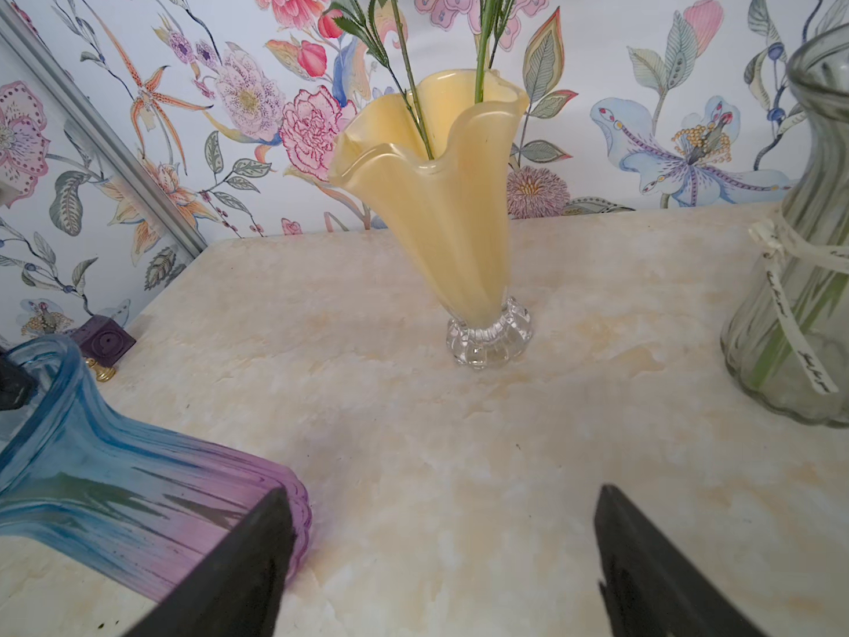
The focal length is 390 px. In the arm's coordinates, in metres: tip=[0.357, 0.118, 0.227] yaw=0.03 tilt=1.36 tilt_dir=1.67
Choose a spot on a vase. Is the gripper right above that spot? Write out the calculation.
Vase: at (109, 472)
Going straight down, the gripper lands: below the image
Gap right in the image ~ -0.203 m
Gap up in the image ~ 0.062 m
Image right, in the arm's axes = (cos(yaw), sin(yaw)) = (cos(0.03), sin(0.03)) = (1.000, 0.030)
Image up, in the arm's axes = (-sin(yaw), cos(yaw)) = (-0.030, 1.000)
Move = gap right * image right + gap up * image up = -0.203 * (1.000, 0.030) + 0.062 * (-0.030, 1.000) = (-0.205, 0.056) m
Target = tip + move = (0.357, 0.118) + (-0.205, 0.056) = (0.152, 0.174) m
Length of the move = sqrt((-0.205)**2 + 0.056**2) = 0.213 m
Lined up (within 0.02 m)? 0.213 >= 0.02, so no
